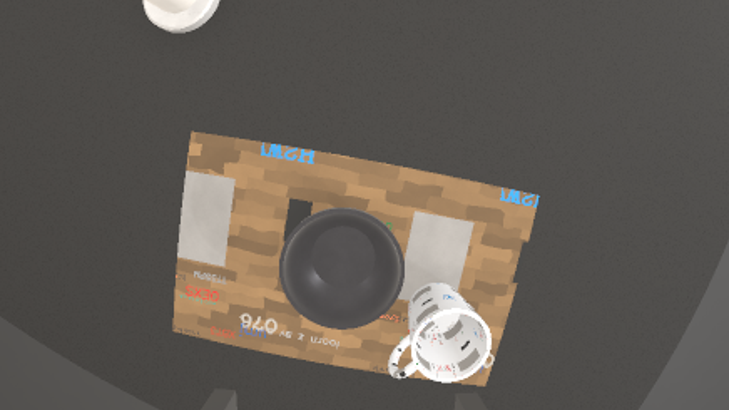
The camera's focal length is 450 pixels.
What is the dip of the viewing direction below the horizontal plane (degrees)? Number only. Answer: 82
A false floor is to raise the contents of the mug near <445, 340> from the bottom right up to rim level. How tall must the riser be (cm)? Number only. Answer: 9.2
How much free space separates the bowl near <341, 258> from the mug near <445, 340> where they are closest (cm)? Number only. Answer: 2.4
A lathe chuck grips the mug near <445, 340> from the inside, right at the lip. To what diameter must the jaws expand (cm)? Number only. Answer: 7.0
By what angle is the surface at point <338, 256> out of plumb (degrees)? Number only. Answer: 90
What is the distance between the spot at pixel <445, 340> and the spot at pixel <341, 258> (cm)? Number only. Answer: 14.9
